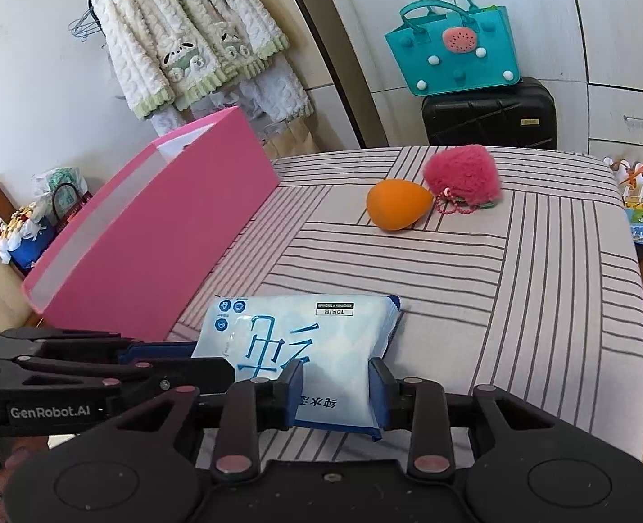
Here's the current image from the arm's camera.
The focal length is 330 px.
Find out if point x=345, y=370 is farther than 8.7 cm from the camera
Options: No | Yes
Yes
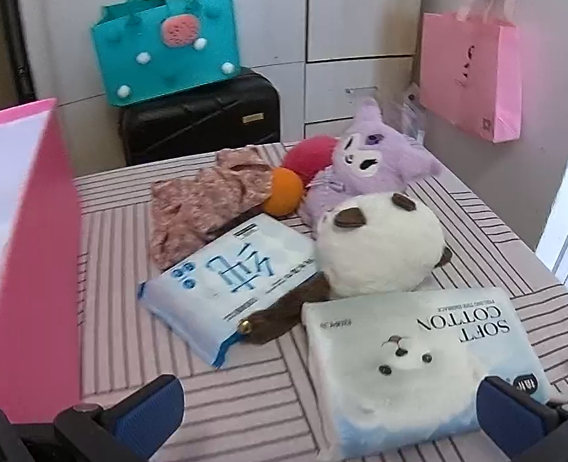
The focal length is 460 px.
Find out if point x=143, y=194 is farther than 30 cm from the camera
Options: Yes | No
Yes
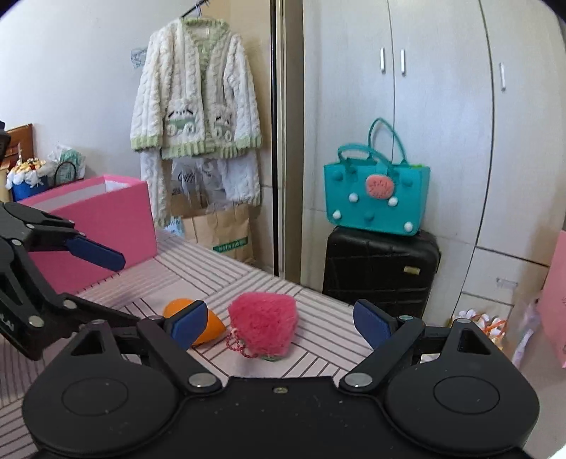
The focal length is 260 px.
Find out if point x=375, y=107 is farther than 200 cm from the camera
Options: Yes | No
No
